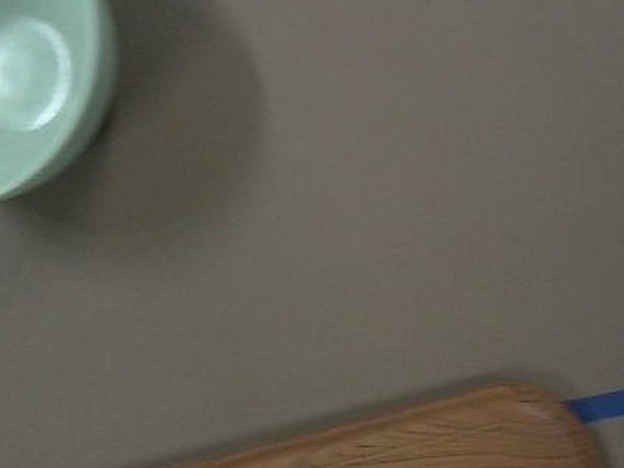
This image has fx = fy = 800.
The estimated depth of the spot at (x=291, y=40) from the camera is 35.4 centimeters.
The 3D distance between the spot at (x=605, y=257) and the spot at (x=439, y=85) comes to 10.0 centimeters.
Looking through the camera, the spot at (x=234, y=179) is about 35.8 centimeters away.
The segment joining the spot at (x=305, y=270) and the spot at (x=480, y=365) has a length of 8.5 centimeters.
